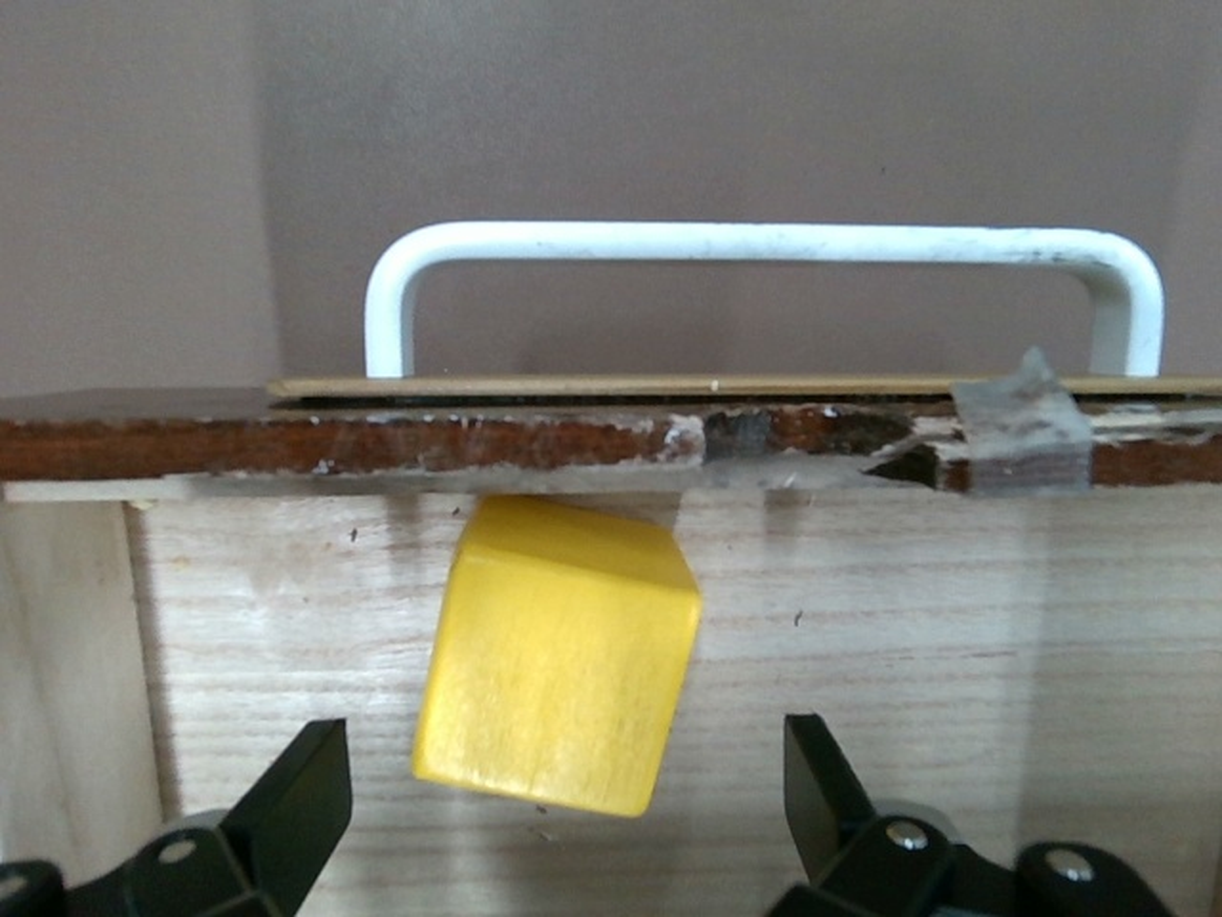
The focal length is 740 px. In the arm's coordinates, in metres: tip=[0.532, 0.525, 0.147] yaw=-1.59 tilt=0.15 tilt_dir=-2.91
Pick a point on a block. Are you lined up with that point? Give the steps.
Block: pixel (558, 652)
Going straight down, the gripper lands at: (567, 730)
Gap right in the picture ~ -0.001 m
Gap up in the picture ~ 0.029 m
Picture right, in the arm's axes = (cos(yaw), sin(yaw)) = (cos(-1.59), sin(-1.59)) = (-0.019, -1.000)
Picture up, in the arm's axes = (-sin(yaw), cos(yaw)) = (1.000, -0.019)
Move = gap right * picture right + gap up * picture up = -0.001 * (-0.019, -1.000) + 0.029 * (1.000, -0.019) = (0.029, 0.000) m
Goal = tip + move = (0.532, 0.525) + (0.029, 0.000) = (0.561, 0.525) m
Distance to move = sqrt(0.029**2 + 0.000**2) = 0.029 m
Lined up (within 0.02 m)? 0.029 >= 0.02, so no
